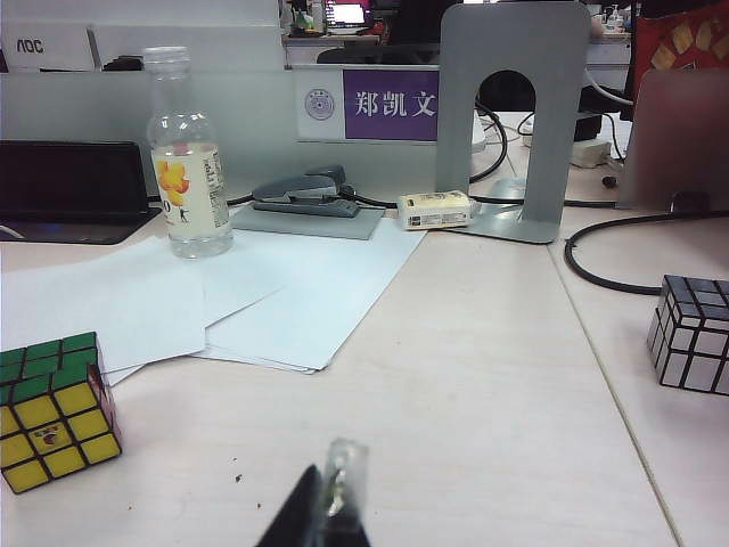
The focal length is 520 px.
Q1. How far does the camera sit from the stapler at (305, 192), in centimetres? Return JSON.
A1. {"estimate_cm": 64.0}

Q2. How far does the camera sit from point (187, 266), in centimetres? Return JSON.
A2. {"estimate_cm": 52.7}

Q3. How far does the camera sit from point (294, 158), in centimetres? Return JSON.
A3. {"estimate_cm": 67.3}

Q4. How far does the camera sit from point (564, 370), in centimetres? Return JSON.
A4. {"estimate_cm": 37.1}

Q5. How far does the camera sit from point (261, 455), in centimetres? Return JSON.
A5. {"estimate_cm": 30.6}

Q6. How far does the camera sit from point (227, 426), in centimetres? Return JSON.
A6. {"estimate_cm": 32.6}

